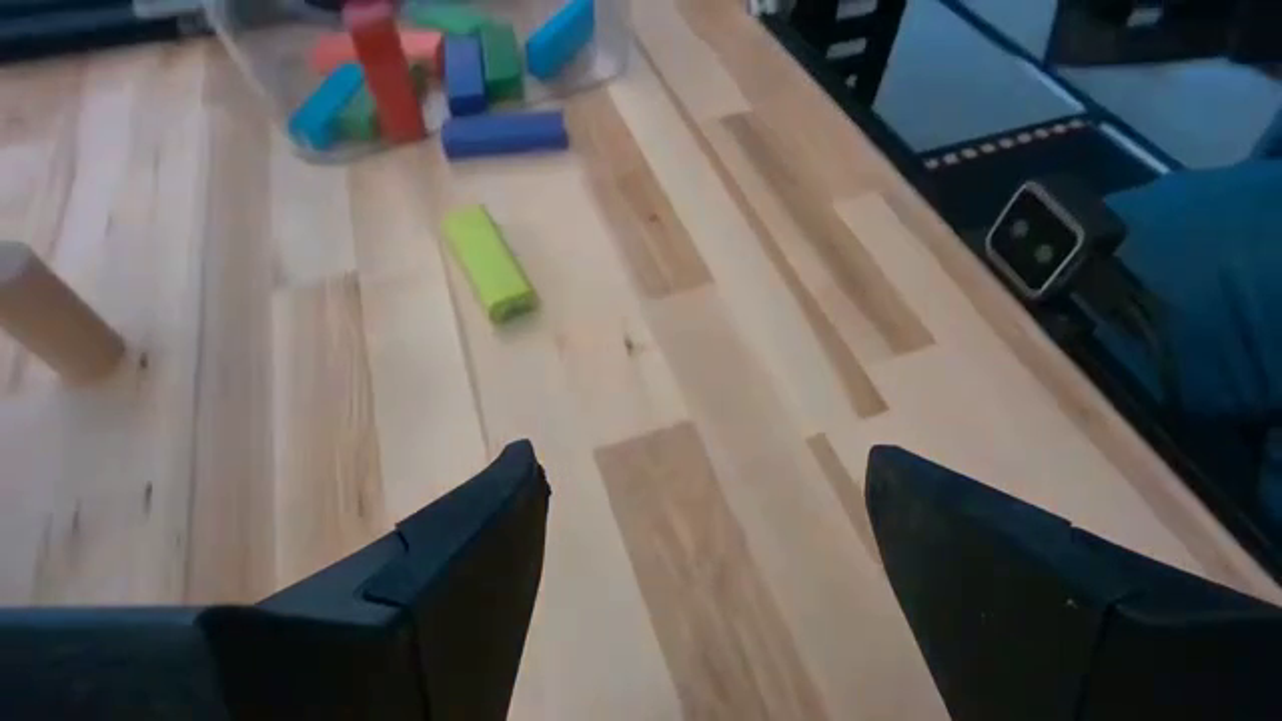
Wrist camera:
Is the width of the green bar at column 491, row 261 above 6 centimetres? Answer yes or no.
No.
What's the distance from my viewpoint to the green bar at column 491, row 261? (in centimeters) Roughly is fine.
33
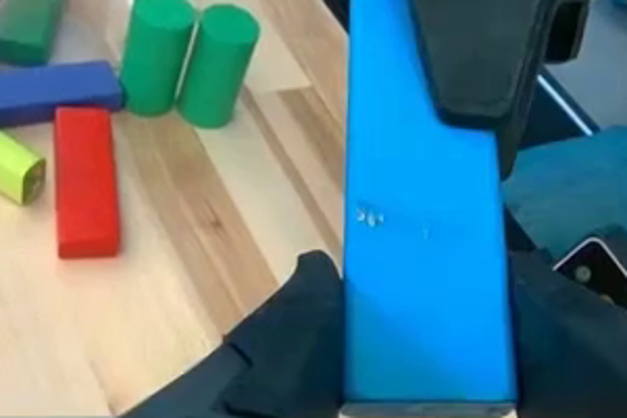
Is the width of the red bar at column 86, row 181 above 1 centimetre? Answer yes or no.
Yes.
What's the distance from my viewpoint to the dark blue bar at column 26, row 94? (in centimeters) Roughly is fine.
31
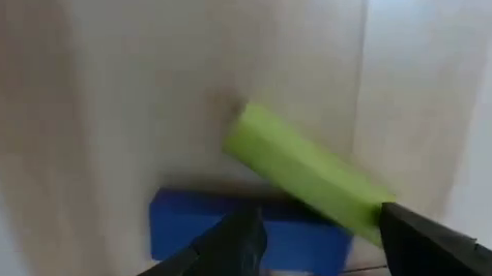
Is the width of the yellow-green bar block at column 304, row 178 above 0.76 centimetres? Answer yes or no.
Yes.
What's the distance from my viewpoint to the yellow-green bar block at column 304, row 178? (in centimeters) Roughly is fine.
10
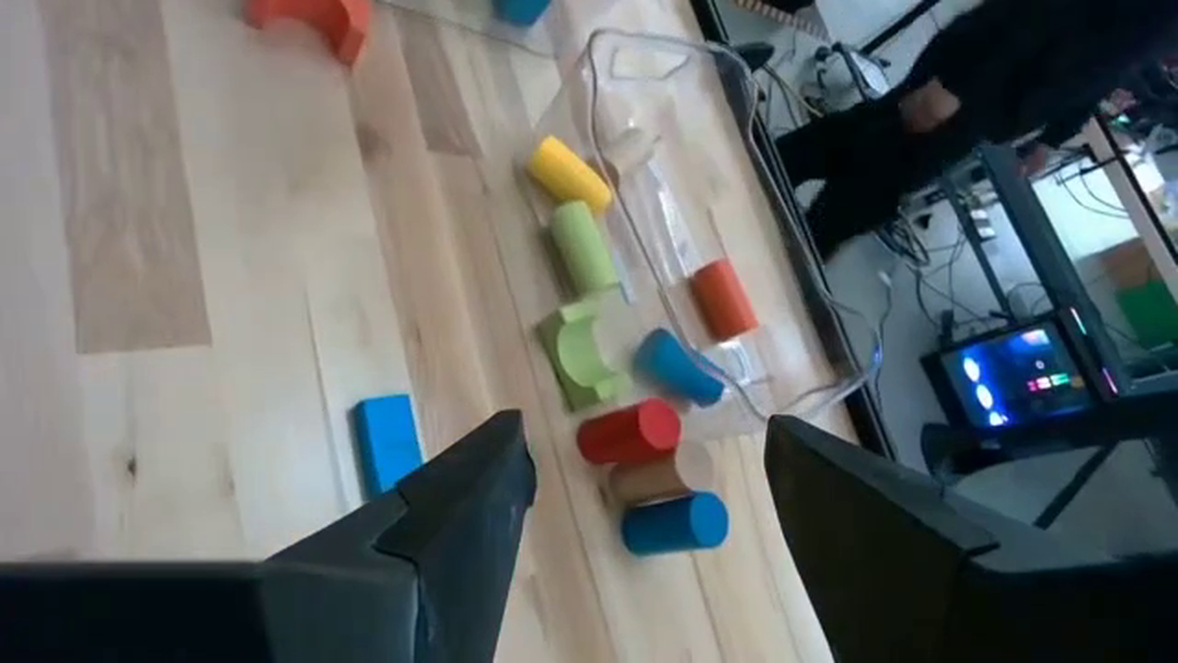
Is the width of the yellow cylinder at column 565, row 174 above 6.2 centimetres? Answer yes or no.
No.
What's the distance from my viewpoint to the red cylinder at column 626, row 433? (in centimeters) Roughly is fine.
33
